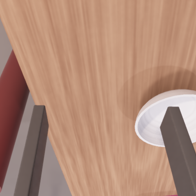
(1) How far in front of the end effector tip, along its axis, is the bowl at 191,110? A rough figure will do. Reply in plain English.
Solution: For the fingertips to be even with the bowl at 191,110, the arm must advance 0.11 m.
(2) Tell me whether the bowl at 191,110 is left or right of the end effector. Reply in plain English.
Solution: To grasp the bowl at 191,110, the jaws have to slide right.
